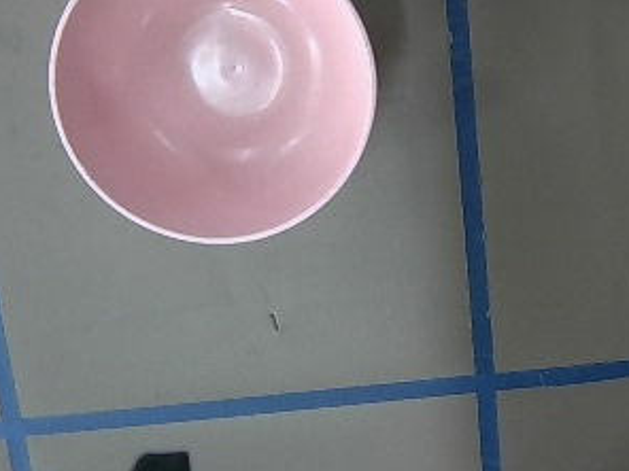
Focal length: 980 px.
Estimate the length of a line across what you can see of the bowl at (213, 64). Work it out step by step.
True size ≈ 13.3 cm
Opposite edges: (49, 83), (375, 83)
Apparent size = 375 - 49 = 326 px
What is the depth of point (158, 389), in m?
0.494
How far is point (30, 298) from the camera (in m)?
0.482
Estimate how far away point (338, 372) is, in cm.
49.5
